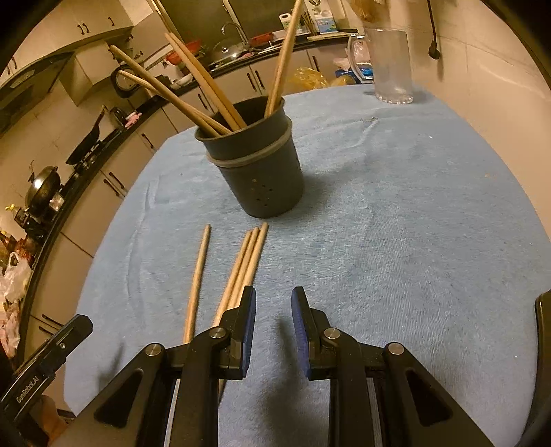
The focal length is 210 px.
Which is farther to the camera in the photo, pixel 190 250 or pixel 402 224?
pixel 190 250

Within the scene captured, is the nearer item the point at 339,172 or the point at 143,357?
the point at 143,357

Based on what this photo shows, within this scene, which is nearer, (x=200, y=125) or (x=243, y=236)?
(x=200, y=125)

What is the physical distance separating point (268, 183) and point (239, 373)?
0.147 m

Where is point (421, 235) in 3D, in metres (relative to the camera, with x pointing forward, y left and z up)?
(0.148, -0.129, 0.002)

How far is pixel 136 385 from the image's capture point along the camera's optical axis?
0.050m

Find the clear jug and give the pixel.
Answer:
[391,65]

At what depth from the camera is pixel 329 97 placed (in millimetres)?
353

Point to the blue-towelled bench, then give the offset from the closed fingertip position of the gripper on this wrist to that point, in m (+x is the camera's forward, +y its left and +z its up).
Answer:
(396, 224), offset (0.033, -0.109, 0.048)

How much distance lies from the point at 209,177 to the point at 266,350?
0.826 feet

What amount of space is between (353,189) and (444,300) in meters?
0.137

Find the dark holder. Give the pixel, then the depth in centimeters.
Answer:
(262, 172), 16.7 centimeters

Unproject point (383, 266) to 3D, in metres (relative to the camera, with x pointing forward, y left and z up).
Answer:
(0.147, -0.088, -0.023)

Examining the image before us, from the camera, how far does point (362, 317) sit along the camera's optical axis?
0.433 feet

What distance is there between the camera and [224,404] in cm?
12.1

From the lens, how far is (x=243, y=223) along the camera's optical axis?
0.221 m

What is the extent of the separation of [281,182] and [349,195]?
70mm

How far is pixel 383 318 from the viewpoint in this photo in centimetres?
12.5

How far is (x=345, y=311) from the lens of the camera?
0.139 metres

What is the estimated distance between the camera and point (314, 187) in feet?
0.714
